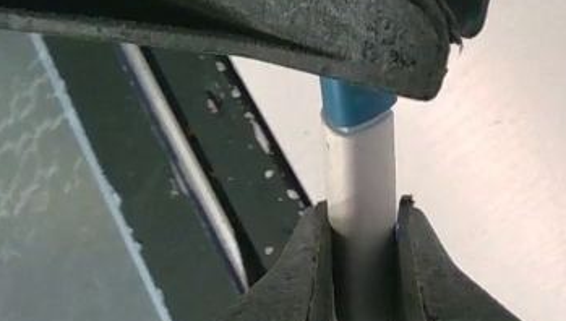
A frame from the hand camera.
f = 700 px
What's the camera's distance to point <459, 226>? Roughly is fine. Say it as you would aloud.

twenty-eight centimetres

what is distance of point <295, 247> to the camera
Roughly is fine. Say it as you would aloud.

eleven centimetres

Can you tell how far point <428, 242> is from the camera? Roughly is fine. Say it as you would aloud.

twelve centimetres

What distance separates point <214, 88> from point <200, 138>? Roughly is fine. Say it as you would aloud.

three centimetres

